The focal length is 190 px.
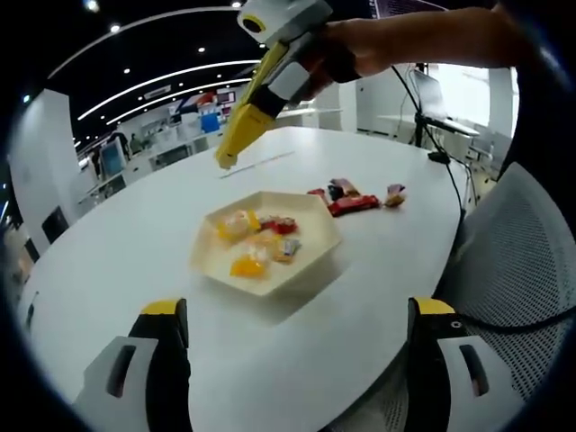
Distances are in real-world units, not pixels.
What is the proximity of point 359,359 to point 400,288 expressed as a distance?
0.099m

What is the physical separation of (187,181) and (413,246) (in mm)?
670

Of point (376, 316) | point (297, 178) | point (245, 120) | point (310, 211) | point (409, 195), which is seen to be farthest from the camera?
point (297, 178)

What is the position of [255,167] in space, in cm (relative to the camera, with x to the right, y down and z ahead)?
(-12.8, -16.2, 58.0)

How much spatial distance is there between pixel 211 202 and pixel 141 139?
639.3 cm

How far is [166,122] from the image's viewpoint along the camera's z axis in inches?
185.22

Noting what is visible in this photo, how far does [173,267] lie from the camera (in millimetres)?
251

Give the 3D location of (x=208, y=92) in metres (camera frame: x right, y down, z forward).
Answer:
(-2.984, -4.338, 4.955)

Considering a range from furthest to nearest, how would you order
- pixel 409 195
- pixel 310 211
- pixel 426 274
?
pixel 409 195 → pixel 310 211 → pixel 426 274

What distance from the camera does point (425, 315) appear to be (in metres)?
0.074

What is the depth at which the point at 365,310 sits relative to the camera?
176 millimetres

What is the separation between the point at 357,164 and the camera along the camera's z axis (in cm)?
52.5

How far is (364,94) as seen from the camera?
372.3 cm

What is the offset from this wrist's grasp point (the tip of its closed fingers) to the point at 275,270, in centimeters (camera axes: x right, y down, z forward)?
(-2.2, 1.3, 10.4)

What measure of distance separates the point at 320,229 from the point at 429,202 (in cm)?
25.6

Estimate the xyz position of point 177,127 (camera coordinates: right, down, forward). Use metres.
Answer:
(-1.471, -1.144, 1.844)

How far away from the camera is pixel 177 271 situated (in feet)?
0.801

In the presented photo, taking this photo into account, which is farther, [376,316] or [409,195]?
[409,195]

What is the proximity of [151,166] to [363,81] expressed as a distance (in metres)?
4.699

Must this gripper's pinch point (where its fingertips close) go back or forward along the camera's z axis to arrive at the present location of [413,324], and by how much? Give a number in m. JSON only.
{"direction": "back", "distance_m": 0.045}

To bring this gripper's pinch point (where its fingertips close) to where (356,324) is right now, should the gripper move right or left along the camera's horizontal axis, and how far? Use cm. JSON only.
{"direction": "right", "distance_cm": 6.5}

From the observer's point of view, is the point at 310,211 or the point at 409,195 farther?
the point at 409,195

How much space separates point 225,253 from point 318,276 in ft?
0.438

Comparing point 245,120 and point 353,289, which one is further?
point 353,289

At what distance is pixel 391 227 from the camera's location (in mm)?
281

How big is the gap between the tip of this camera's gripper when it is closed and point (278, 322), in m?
0.079

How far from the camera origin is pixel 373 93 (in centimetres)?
353.5
